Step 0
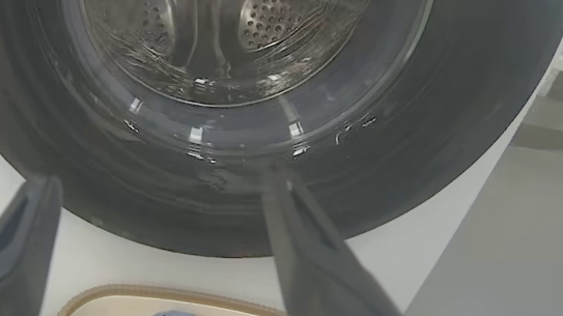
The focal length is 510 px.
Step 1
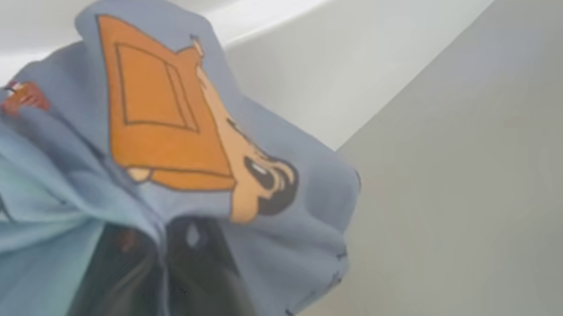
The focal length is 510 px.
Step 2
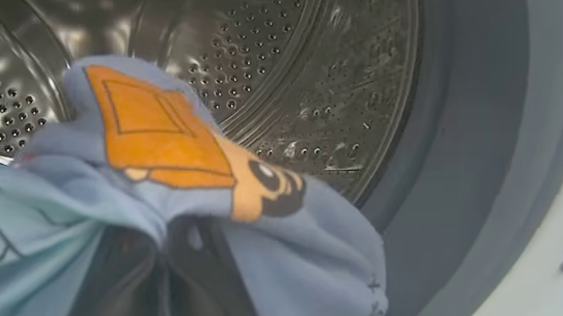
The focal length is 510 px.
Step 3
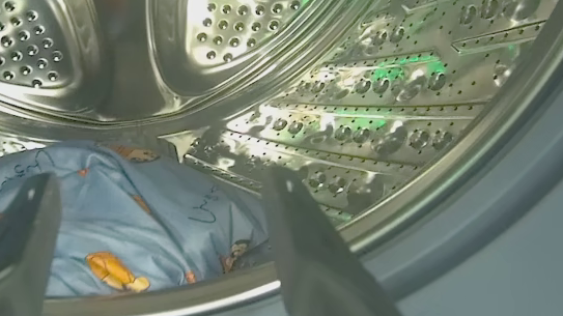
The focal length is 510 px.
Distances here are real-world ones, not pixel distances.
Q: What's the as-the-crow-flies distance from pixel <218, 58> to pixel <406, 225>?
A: My estimate is 10.2 inches.
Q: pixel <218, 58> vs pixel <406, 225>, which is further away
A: Pixel <218, 58>, it's more distant.
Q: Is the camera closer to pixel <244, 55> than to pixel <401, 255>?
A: no
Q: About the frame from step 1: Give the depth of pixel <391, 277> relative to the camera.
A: That's 22.8 inches.
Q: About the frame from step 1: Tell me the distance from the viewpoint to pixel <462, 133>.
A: It's about 30.3 inches away.
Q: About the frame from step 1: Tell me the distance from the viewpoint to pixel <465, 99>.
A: Somewhere near 32.4 inches.
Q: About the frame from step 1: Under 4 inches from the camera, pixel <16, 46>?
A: no
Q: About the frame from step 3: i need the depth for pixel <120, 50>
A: Somewhere near 15.6 inches.
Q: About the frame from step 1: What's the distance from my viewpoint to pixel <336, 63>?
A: The camera is 12.6 inches from pixel <336, 63>.
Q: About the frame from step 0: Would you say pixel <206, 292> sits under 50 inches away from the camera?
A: yes
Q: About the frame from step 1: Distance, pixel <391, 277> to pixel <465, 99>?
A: About 14.1 inches.
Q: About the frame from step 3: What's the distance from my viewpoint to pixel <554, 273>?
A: The depth is 6.9 inches.
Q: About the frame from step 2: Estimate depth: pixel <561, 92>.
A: Estimated at 7.0 inches.
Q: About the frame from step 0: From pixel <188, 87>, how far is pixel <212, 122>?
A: Around 1.7 inches, point to point.
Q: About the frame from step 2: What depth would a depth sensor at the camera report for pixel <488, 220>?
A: Roughly 8.2 inches from the viewpoint.
